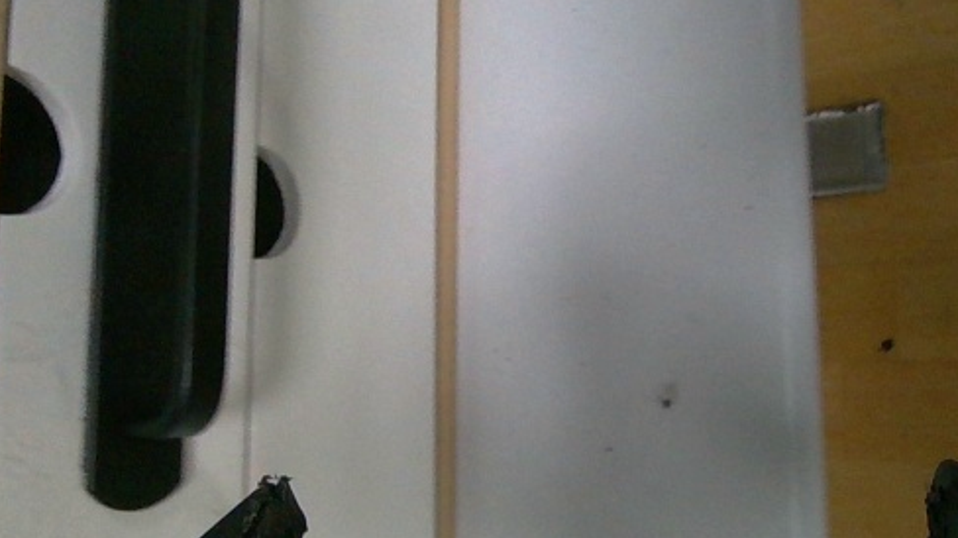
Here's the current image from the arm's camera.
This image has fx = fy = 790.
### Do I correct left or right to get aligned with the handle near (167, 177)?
Left for the handle near (167, 177).

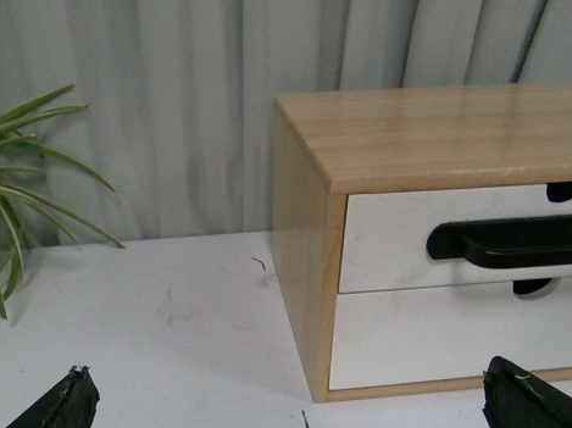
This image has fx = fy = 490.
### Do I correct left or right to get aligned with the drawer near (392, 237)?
Right for the drawer near (392, 237).

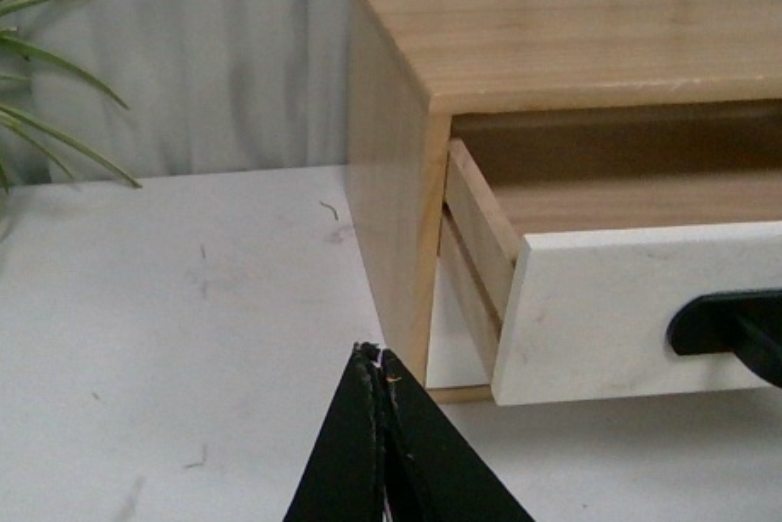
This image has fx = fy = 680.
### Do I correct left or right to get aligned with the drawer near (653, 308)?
Right for the drawer near (653, 308).

